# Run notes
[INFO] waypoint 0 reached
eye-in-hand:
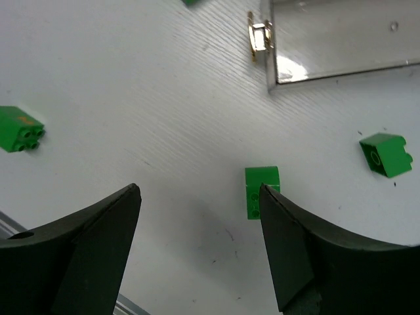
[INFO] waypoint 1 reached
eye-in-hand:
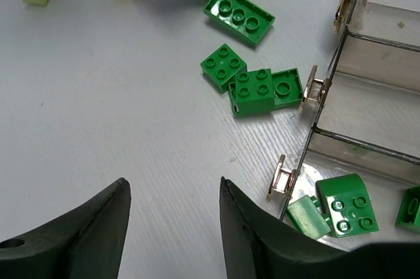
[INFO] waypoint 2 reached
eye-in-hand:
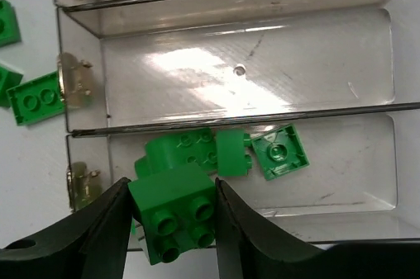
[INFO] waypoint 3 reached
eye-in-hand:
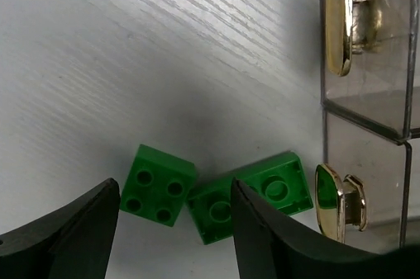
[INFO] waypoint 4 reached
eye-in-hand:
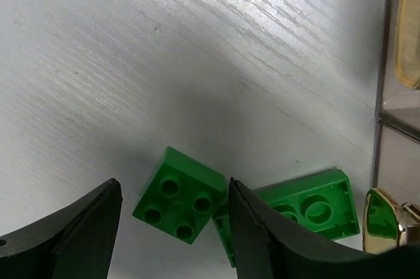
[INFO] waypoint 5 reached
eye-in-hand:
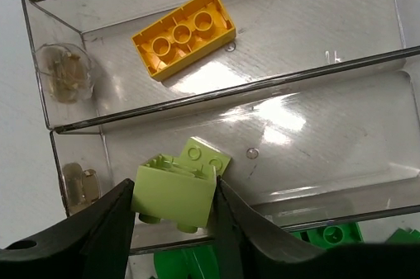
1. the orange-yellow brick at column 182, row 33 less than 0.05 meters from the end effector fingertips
Nope.
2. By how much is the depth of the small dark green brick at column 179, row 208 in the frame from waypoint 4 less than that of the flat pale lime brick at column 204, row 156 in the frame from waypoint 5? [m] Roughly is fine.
0.07 meters.
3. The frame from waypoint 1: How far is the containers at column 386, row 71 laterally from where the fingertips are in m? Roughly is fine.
Right by 0.17 meters.
